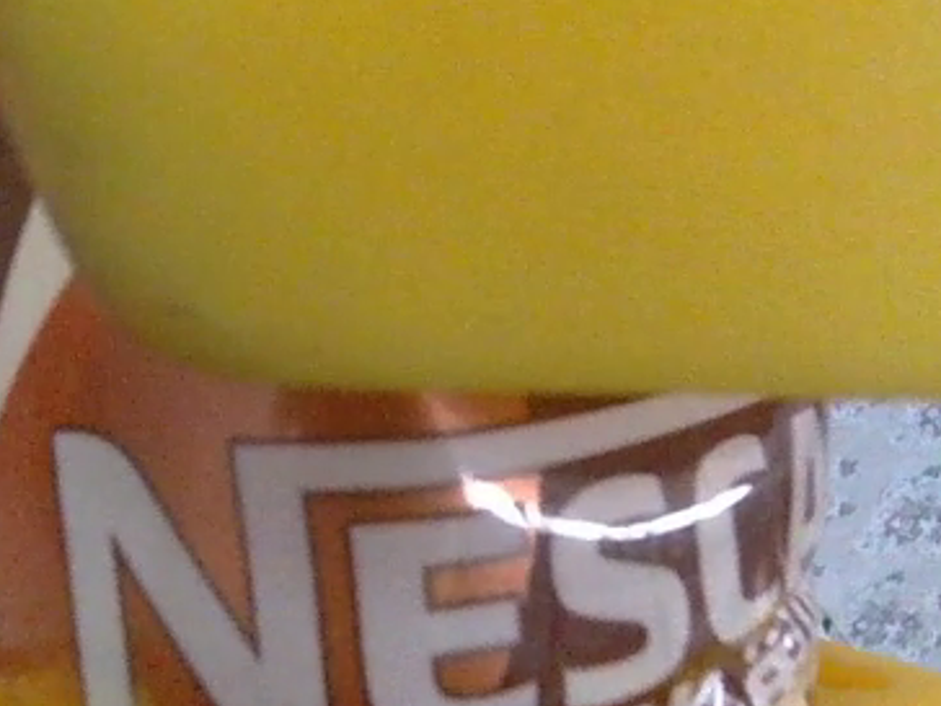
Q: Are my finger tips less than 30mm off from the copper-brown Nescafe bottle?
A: Nope.
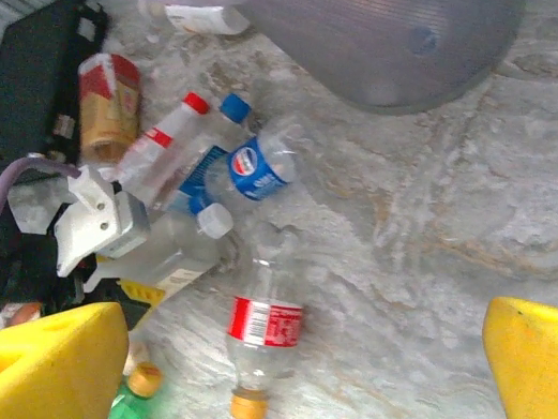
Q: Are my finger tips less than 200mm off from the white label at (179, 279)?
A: Nope.
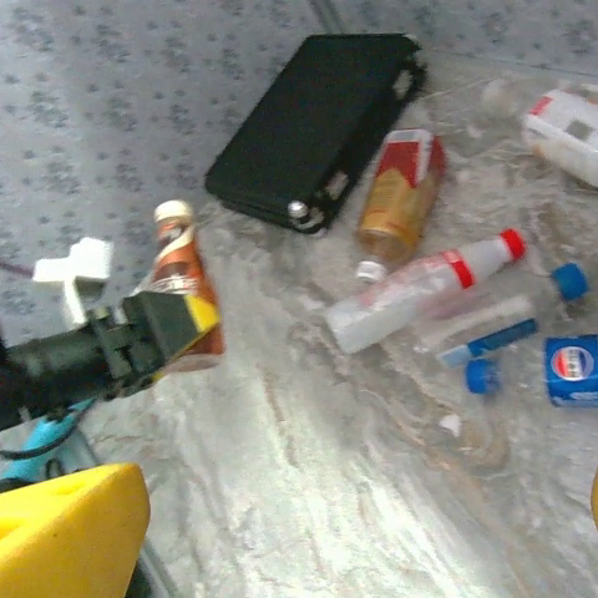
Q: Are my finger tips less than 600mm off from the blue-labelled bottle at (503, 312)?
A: Yep.
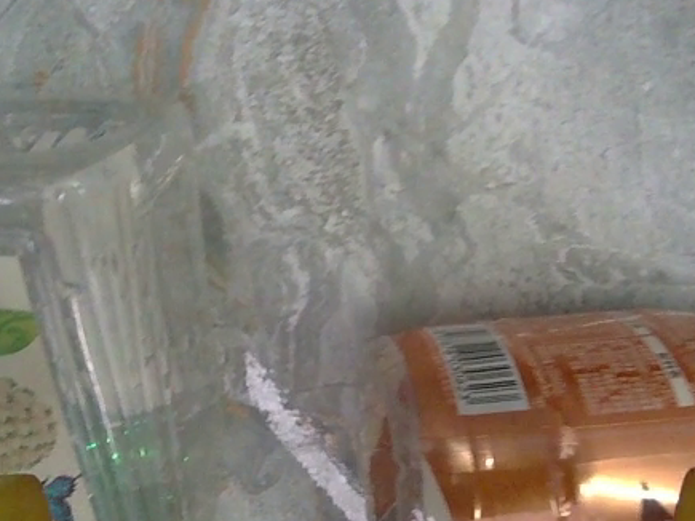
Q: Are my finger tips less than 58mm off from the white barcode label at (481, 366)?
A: Yep.
